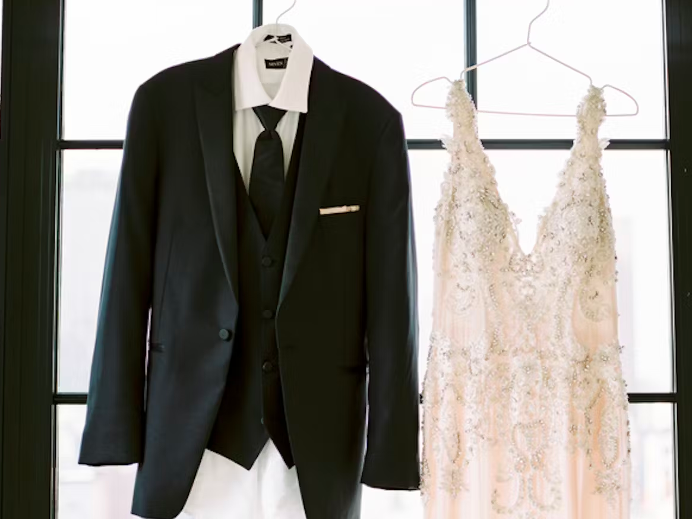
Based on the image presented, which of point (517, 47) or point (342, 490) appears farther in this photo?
point (517, 47)

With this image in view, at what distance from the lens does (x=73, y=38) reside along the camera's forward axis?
2.23 meters

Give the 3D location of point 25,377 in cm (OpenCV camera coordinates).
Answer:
(-80, 29, 214)

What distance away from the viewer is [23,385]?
2.14 metres

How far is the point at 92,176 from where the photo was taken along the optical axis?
2.21 meters

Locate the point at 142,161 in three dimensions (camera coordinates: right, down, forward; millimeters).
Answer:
(-432, -207, 1809)

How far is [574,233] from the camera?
1.80m

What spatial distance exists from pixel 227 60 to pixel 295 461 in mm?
870

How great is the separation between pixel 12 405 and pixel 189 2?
1125mm

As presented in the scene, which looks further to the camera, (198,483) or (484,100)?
(484,100)

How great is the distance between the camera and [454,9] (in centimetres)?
221

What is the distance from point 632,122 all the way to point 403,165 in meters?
0.73

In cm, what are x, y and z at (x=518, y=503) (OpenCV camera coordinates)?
(36, 51, 177)

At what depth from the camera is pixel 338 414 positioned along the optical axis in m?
1.76

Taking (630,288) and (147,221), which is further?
(630,288)

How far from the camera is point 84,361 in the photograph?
7.15 feet

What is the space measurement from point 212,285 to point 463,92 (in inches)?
26.9

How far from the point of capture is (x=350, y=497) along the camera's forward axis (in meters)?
1.79

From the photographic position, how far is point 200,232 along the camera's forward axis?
1.78m

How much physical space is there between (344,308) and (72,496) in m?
0.93

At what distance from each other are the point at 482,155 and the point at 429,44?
502 mm
